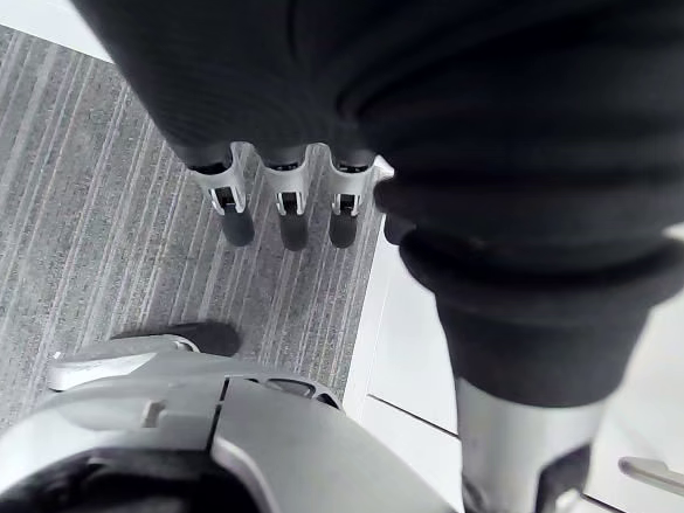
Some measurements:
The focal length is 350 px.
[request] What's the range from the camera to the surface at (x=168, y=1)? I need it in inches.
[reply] 2.2 inches.
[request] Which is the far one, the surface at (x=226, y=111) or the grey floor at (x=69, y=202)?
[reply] The grey floor at (x=69, y=202).
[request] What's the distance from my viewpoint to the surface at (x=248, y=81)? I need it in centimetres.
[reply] 7.4 centimetres.
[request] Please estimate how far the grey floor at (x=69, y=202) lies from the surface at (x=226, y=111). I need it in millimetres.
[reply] 532 millimetres.
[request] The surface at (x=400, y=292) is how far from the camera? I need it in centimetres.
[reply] 54.4 centimetres.
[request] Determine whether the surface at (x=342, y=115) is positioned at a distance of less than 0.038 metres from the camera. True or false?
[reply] False.
